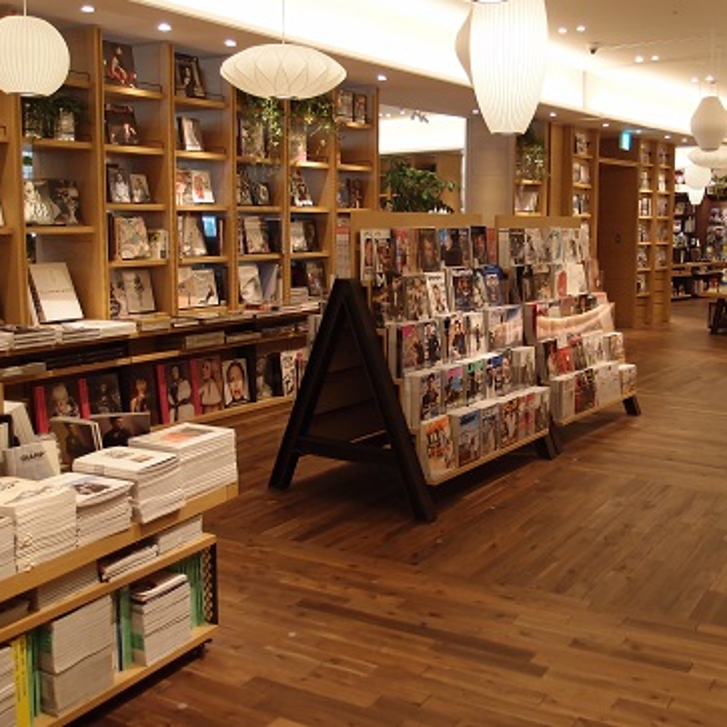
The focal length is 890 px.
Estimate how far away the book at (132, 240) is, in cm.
665.0
